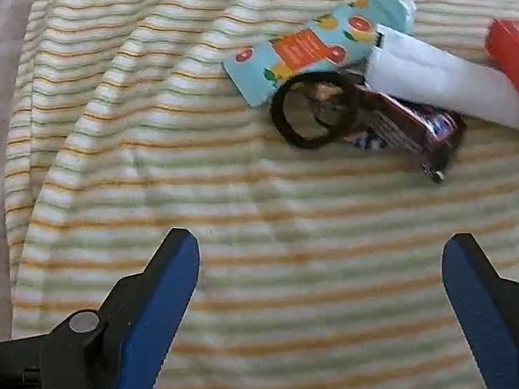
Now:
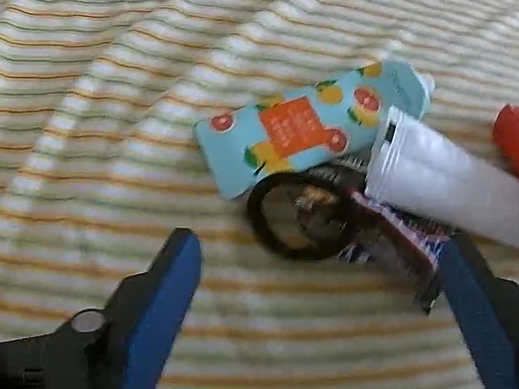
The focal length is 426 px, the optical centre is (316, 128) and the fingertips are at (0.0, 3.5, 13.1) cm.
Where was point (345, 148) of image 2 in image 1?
[344, 59]
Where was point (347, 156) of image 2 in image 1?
[348, 66]
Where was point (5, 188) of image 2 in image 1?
[68, 134]
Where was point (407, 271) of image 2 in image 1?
[410, 144]
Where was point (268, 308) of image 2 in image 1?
[296, 191]
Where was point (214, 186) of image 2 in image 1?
[243, 103]
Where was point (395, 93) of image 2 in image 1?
[382, 15]
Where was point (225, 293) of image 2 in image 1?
[258, 183]
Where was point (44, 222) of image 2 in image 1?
[105, 152]
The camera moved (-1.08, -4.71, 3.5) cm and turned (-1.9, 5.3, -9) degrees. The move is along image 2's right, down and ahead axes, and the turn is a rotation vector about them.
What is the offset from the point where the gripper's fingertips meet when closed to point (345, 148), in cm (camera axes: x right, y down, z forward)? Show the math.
Match in image 1: (344, 59)
Lens distortion: small
With the camera's turn undone = (344, 59) rotated by (1.9, -5.3, 9) degrees = (316, 47)
Disparity in y = 47 - 148 = -101 px
Pixels from centre = 47 - 128 = -81 px
Depth = (focal length * move down - pixels from centre * move ahead) / disparity = (426 * (-4.71) - (-81) * 3.5) / (-101) = (-2006.46 - (-283.5)) / (-101) = -1722.96 / (-101) = 17.1 cm
Right of the camera = (x - centre x) * depth / focal length = (345 - 316) * 17.1 / 426 = 1.2 cm
Down from the camera = (y - centre y) * depth / focal length = (148 - 128) * 17.1 / 426 = 0.8 cm
From the fingertips = (right, down, depth) - fingertips = (1.2, 0.8, 17.1) - (0.0, 3.5, 13.1) = (1.2, -2.7, 4.0) cm
Would the fingertips close on that exact spot? no
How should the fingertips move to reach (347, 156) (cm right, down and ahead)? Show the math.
Match in image 1: (348, 66)
Lens distortion: small
With the camera's turn undone = (348, 66) rotated by (1.9, -5.3, 9) degrees = (319, 55)
Disparity in y = 55 - 156 = -101 px
Pixels from centre = 55 - 128 = -73 px
Depth = (focal length * move down - pixels from centre * move ahead) / disparity = (426 * (-4.71) - (-73) * 3.5) / (-101) = (-2006.46 - (-255.5)) / (-101) = -1750.96 / (-101) = 17.3 cm
Right of the camera = (x - centre x) * depth / focal length = (347 - 316) * 17.3 / 426 = 1.3 cm
Down from the camera = (y - centre y) * depth / focal length = (156 - 128) * 17.3 / 426 = 1.1 cm
From the fingertips = (right, down, depth) - fingertips = (1.3, 1.1, 17.3) - (0.0, 3.5, 13.1) = (1.3, -2.4, 4.2) cm
Would the fingertips close on that exact spot? no
